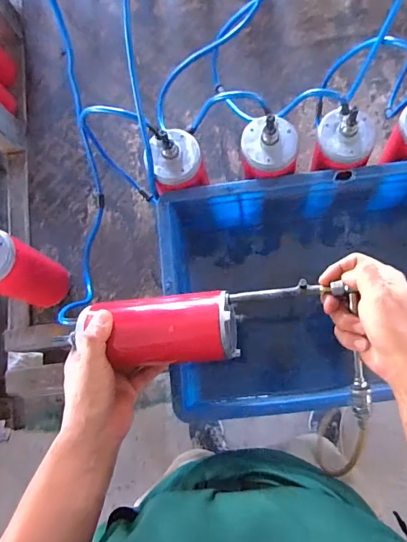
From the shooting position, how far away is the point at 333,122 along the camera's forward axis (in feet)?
1.723

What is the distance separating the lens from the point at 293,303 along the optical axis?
646 millimetres

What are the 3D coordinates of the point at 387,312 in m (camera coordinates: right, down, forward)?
(0.173, 0.040, 0.365)

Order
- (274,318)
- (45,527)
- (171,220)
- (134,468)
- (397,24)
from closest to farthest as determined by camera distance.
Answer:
(45,527) < (171,220) < (274,318) < (397,24) < (134,468)

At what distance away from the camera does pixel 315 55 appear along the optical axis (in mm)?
743

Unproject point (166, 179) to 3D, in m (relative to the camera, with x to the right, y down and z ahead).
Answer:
(-0.043, -0.115, 0.545)

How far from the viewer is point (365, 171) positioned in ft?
1.724

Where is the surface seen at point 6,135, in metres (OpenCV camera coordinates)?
(-0.317, -0.218, 0.734)

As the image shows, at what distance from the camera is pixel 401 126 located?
517 millimetres

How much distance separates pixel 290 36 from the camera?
75.0 cm

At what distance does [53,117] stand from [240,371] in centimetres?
55.6

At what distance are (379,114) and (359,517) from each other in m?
0.624

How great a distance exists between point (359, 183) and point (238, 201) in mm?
163

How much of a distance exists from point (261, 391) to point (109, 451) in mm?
277

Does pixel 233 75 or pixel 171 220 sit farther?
pixel 233 75

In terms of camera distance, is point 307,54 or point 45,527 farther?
point 307,54

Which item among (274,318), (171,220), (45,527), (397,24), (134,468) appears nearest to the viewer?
(45,527)

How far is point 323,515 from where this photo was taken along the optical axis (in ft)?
1.229

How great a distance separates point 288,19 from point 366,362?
2.122ft

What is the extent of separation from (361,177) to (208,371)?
349 mm

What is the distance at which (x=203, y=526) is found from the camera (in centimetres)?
33.5

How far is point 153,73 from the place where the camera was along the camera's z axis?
29.55 inches
